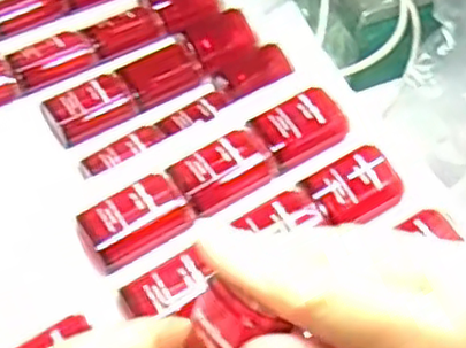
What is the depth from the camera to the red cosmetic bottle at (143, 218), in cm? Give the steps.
Edge pixels: (84, 249), (181, 193)
Physical size across the view: about 4.7 cm
Apparent size = sqrt((181 - 84)^2 + (249 - 193)^2) = 112 px
Focal length: about 780 px
Depth = focal length * physical size / apparent size = 780 * 4.7 / 112 = 32.7 cm
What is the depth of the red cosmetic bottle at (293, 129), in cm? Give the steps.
Edge pixels: (267, 146), (339, 107)
Physical size across the view: about 3.8 cm
Apparent size = sqrt((339 - 267)^2 + (146 - 107)^2) = 82 px
Depth = focal length * physical size / apparent size = 780 * 3.8 / 82 = 36.1 cm
